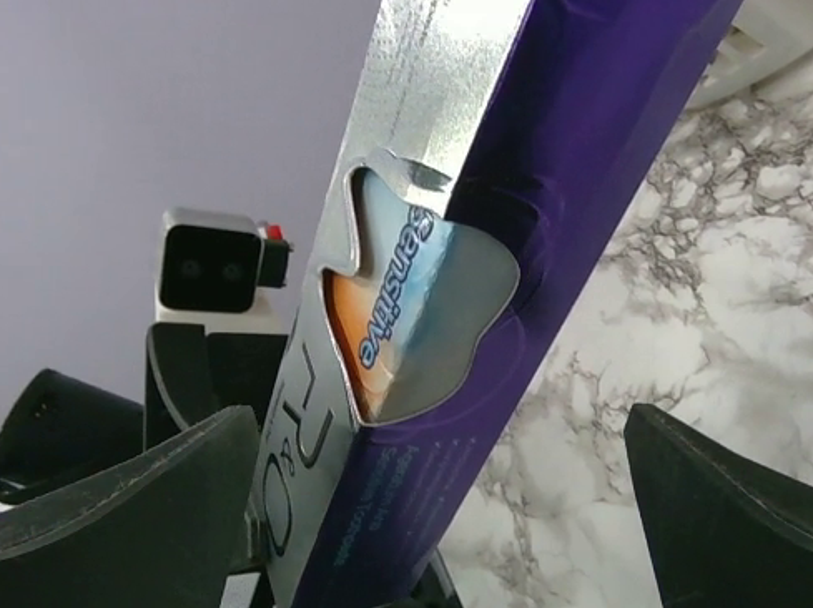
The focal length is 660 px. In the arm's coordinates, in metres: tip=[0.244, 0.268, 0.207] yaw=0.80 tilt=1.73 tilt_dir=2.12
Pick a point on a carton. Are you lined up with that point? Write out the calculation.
Carton: at (536, 62)
Spot straight below the gripper: (438, 422)
Offset right in the image ≈ 0.076 m
Offset up in the image ≈ -0.010 m, after correcting for the viewing angle (in raw pixels, the point is above the landing spot)
Image right, in the arm's axes = (cos(yaw), sin(yaw)) = (cos(0.80), sin(0.80)) = (0.697, 0.717)
Image up, in the arm's axes = (-sin(yaw), cos(yaw)) = (-0.717, 0.697)
Move = offset right × image right + offset up × image up = 0.076 × (0.697, 0.717) + (-0.010) × (-0.717, 0.697) = (0.060, 0.048) m
Target = tip + move = (0.244, 0.268) + (0.060, 0.048) = (0.304, 0.316) m
Length of the move = √(0.060² + 0.048²) = 0.077 m
Lined up (within 0.02 m)? 0.077 ≥ 0.02, so no
